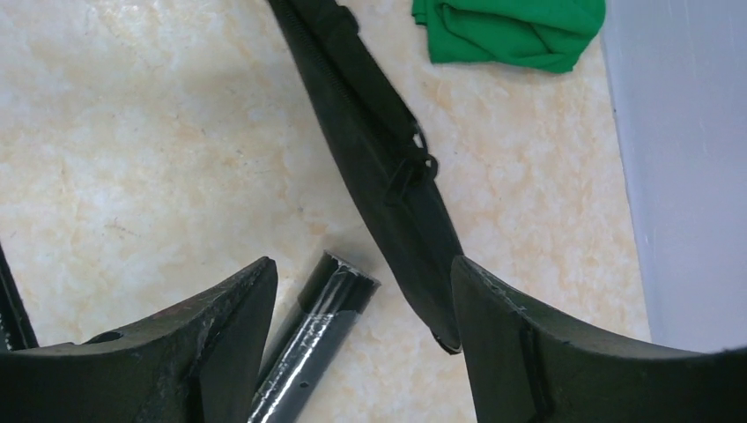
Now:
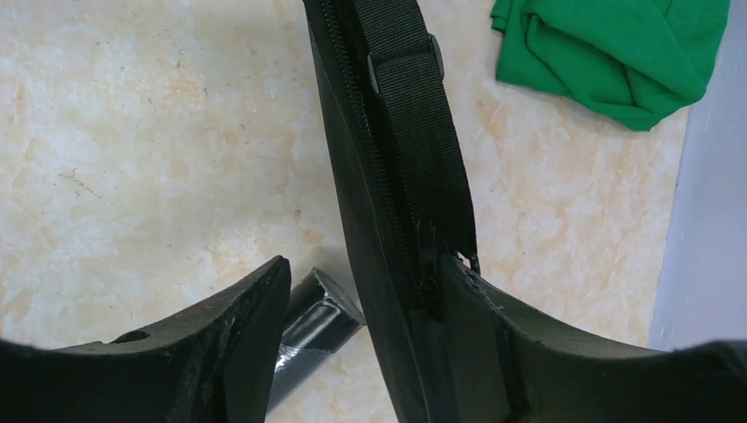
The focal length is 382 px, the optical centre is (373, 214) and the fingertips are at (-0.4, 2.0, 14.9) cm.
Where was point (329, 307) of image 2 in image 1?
[345, 274]
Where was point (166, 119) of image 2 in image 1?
[177, 161]
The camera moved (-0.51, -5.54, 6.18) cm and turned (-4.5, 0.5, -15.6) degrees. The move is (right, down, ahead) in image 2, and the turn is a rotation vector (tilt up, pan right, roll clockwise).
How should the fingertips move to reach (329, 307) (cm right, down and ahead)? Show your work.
In image 1: (345, 274)
Lens distortion: small
Corrected for the turn = (345, 274) rotated by (4.5, -0.5, 15.6) degrees = (331, 234)
Disparity in y = 234 − 307 = -73 px
Pixels from centre = 234 − 214 = 20 px
Depth = (focal length × move down − pixels from centre × move ahead) / disparity = (382 × (-5.54) − 20 × 6.18) / (-73) = (-2116.28 − 123.6) / (-73) = -2239.88 / (-73) = 30.7 cm
Right of the camera = (x − centre x) × depth / focal length = (329 − 373) × 30.7 / 382 = -3.5 cm
Down from the camera = (y − centre y) × depth / focal length = (307 − 214) × 30.7 / 382 = 7.5 cm
From the fingertips = (right, down, depth) − fingertips = (-3.5, 7.5, 30.7) − (-0.4, 2.0, 14.9) = (-3.1, 5.5, 15.8) cm
Between the fingers? no
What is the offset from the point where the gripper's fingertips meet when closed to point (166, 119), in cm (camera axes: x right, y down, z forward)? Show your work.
In image 1: (177, 161)
Lens distortion: small
Corrected for the turn = (177, 161) rotated by (4.5, -0.5, 15.6) degrees = (195, 77)
Disparity in y = 77 − 119 = -42 px
Pixels from centre = 77 − 214 = -137 px
Depth = (focal length × move down − pixels from centre × move ahead) / disparity = (382 × (-5.54) − (-137) × 6.18) / (-42) = (-2116.28 − (-846.66)) / (-42) = -1269.62 / (-42) = 30.2 cm
Right of the camera ≈ -16.6 cm
Down from the camera ≈ -7.6 cm
From the fingertips = (right, down, depth) − fingertips = (-16.6, -7.6, 30.2) − (-0.4, 2.0, 14.9) = (-16.2, -9.6, 15.3) cm
Between the fingers? no
